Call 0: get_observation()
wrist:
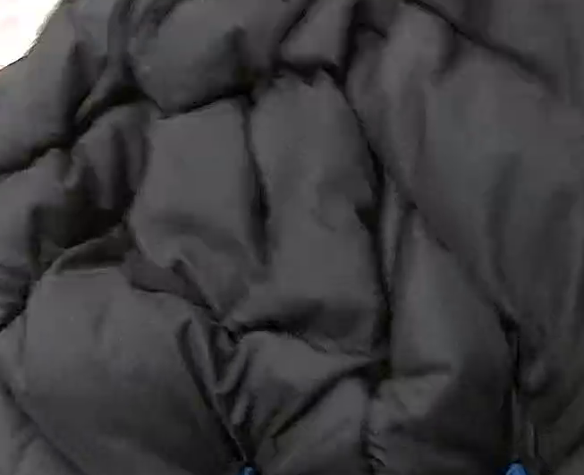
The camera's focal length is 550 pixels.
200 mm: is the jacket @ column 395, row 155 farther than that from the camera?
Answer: No
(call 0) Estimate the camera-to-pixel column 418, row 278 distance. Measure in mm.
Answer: 104 mm
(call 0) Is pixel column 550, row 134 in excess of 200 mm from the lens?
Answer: No
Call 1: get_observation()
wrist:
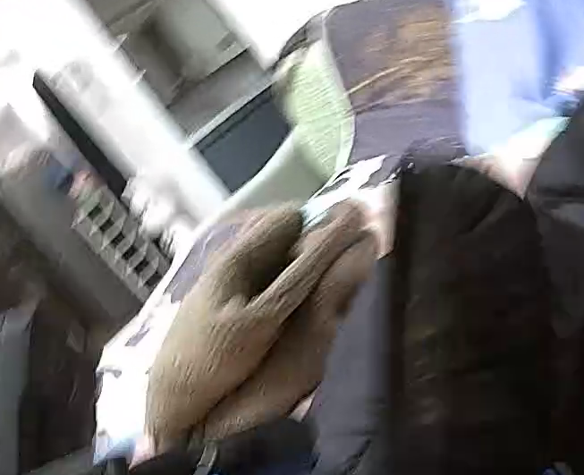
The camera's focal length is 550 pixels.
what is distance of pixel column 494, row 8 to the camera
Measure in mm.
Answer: 1027 mm
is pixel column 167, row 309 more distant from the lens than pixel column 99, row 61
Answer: No
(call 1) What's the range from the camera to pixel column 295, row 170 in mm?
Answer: 1672 mm
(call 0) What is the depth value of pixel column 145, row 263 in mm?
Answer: 121 mm
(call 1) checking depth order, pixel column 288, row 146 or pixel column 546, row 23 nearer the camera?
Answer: Pixel column 546, row 23
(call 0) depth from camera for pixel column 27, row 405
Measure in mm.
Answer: 116 mm
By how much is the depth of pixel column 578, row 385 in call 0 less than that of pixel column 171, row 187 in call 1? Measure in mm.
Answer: 2972 mm
